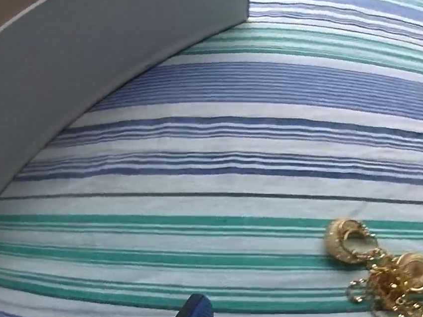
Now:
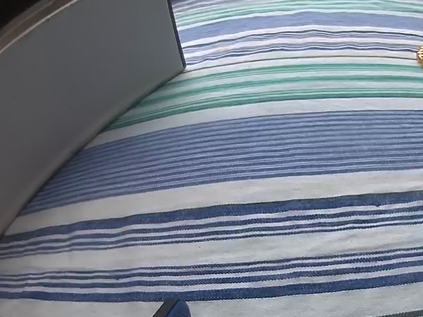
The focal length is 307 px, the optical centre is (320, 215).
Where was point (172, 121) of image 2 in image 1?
[242, 57]
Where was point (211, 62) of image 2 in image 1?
[270, 19]
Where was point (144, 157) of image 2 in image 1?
[224, 78]
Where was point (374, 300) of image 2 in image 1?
[403, 190]
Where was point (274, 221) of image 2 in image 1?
[336, 134]
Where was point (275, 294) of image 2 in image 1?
[340, 177]
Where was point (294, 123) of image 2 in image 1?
[344, 76]
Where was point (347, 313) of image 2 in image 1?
[386, 194]
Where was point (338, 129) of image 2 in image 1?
[376, 86]
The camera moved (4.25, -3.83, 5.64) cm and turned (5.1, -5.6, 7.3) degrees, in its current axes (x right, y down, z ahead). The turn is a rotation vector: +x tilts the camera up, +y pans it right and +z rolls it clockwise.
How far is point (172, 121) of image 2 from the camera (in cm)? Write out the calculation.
Same point in image 1: (242, 57)
Lens distortion: too large to triangulate
Depth by eye ~ 17.3 cm
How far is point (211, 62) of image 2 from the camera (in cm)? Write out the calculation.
Same point in image 1: (270, 19)
Lens distortion: too large to triangulate
Depth by eye ~ 21.6 cm
